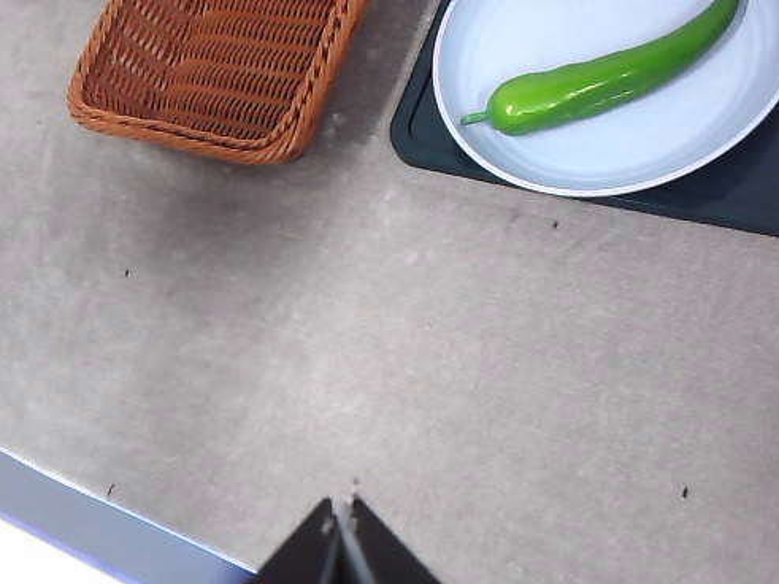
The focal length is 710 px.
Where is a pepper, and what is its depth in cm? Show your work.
Pixel: (600, 83)
Edges: (597, 57), (617, 107)
Size in pixels = √((617 − 597)² + (107 − 57)²) = 54 px
True size ≈ 3.0 cm
Depth = focal length × true size ÷ size in pixels = 710 × 3.0 ÷ 54 = 39.4 cm
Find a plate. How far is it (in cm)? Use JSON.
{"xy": [678, 145], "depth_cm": 39.9}
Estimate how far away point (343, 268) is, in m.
0.461
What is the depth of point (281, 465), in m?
0.442
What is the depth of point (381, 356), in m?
0.437
